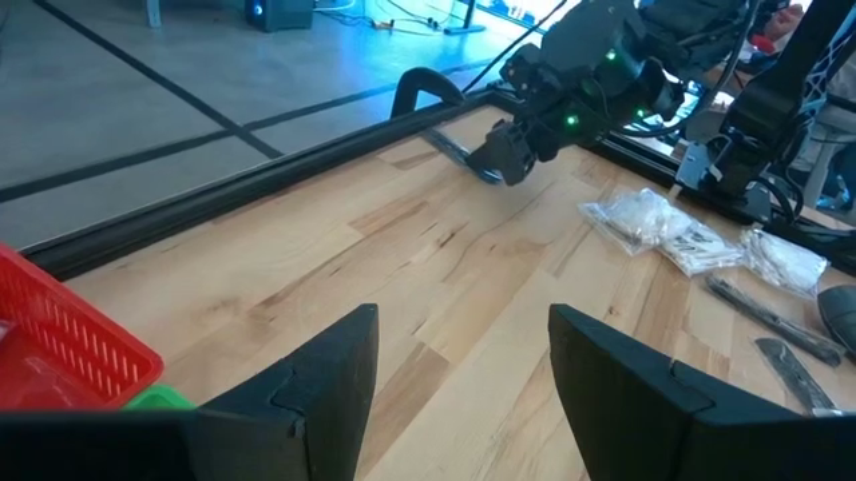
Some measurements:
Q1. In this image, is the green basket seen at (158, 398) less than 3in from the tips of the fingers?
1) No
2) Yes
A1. 1

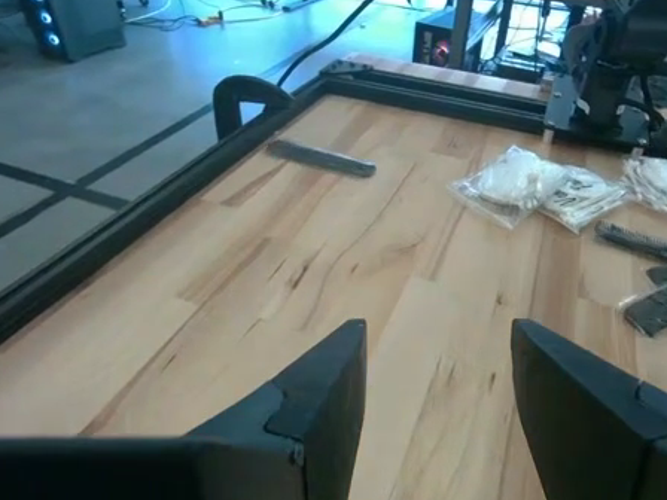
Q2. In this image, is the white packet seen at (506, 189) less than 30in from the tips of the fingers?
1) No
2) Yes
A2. 2

